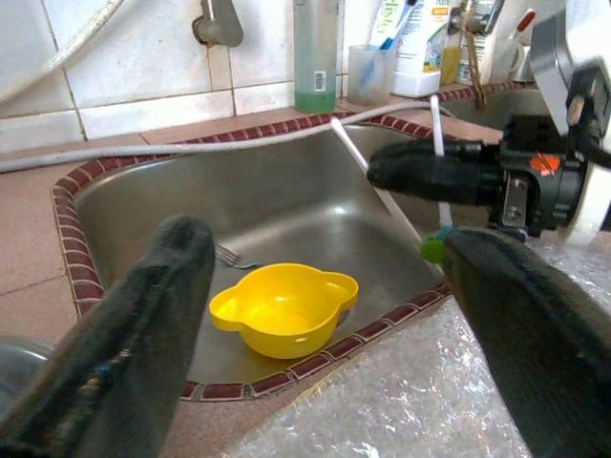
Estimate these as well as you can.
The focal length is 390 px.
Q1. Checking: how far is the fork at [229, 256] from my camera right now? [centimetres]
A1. 48.9 cm.

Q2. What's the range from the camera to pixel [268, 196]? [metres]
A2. 0.516 m.

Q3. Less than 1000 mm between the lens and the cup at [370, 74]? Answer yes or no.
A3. Yes.

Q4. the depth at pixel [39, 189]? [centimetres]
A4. 32.7 cm.

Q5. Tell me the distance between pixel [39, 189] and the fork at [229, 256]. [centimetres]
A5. 22.0 cm.

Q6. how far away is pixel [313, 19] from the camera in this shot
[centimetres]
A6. 48.3 cm.

